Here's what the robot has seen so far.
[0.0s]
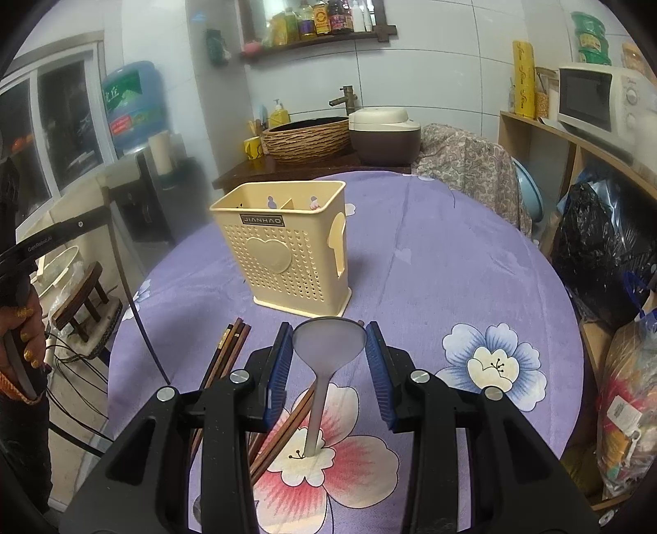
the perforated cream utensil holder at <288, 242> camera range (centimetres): 25
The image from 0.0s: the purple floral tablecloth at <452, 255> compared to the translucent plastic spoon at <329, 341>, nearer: translucent plastic spoon
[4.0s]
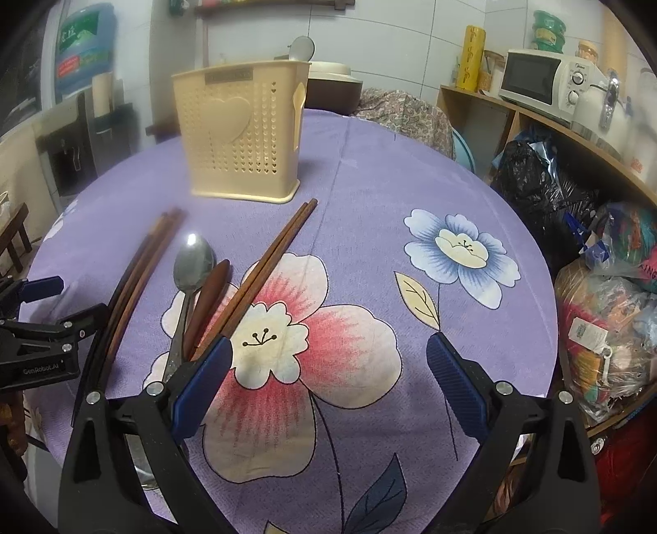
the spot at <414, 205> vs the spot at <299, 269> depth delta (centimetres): 9
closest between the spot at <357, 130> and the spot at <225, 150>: spot at <225, 150>
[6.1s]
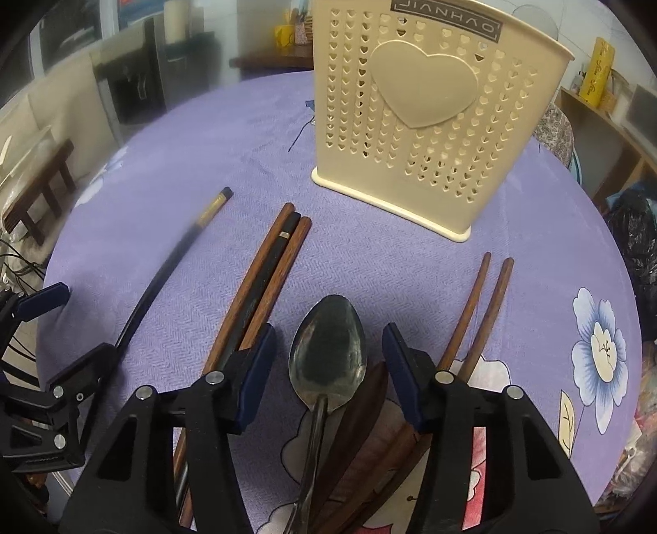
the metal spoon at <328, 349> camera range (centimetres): 11
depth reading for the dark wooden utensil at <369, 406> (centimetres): 10
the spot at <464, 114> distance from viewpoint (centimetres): 10
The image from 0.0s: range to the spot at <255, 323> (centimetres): 32
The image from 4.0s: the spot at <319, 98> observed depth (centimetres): 68
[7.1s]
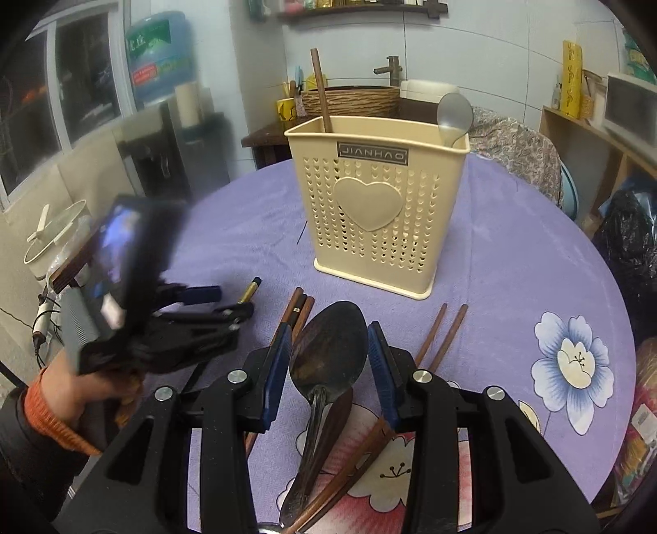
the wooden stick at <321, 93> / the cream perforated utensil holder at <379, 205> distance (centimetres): 13
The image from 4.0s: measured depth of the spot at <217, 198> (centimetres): 27
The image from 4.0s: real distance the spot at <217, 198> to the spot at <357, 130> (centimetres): 38
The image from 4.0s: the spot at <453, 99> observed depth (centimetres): 100
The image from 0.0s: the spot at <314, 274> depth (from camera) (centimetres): 26
